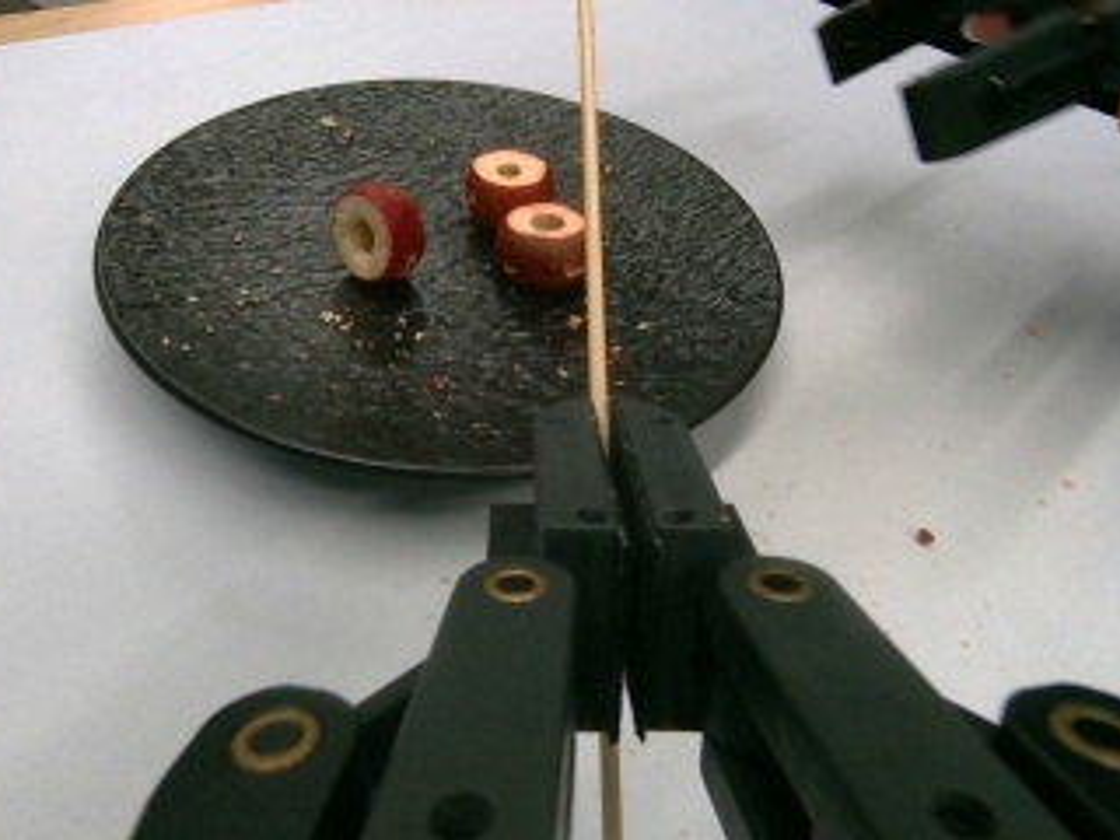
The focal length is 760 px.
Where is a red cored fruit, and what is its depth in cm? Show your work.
Pixel: (379, 215)
Edges: (379, 183), (379, 281)
Span in the image = 281 - 183 = 98 px
Real span ≈ 2.8 cm
Distance from the camera = focal length · real span / span in the image = 760 · 2.8 / 98 = 21.7 cm
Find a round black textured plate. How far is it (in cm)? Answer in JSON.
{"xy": [379, 376], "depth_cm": 20.6}
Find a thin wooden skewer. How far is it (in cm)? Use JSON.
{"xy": [603, 428], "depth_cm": 10.5}
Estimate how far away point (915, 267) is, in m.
0.29
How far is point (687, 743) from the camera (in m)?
0.16
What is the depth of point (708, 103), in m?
0.38
